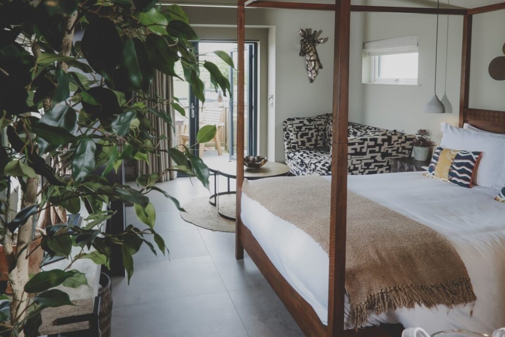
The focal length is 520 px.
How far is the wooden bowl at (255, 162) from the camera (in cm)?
562.9
